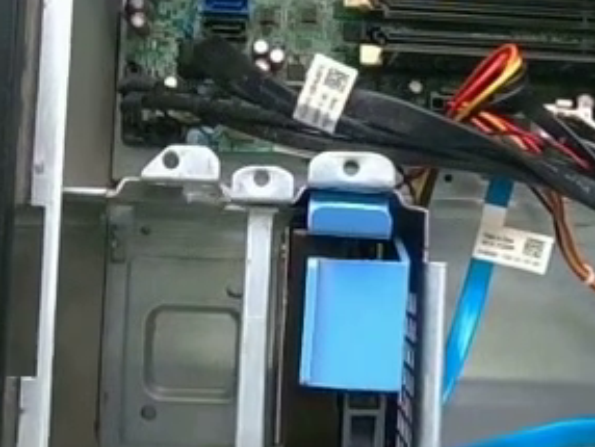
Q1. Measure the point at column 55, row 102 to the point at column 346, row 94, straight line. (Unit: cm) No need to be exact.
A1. 10 centimeters

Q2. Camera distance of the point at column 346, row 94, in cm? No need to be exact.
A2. 23 centimeters

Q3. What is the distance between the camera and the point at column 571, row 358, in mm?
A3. 326 millimeters

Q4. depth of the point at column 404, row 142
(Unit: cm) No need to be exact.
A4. 24 centimeters

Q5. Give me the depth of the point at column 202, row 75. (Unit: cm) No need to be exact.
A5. 27 centimeters

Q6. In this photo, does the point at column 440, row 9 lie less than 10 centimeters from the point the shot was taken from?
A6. nope

